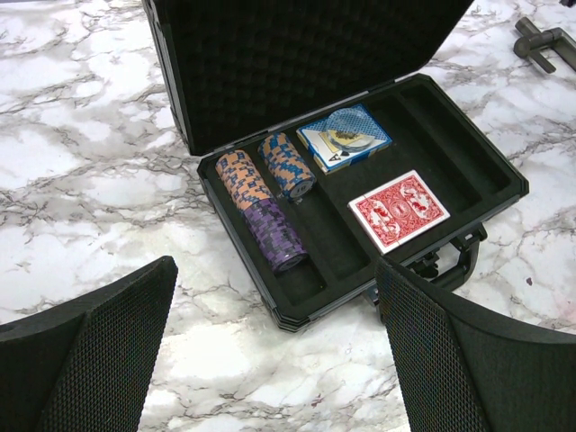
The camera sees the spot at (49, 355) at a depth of 7 cm.
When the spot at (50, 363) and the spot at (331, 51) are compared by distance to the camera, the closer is the spot at (50, 363).
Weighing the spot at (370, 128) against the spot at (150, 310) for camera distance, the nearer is the spot at (150, 310).
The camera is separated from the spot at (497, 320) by 8 cm.
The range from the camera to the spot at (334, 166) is 39 cm.
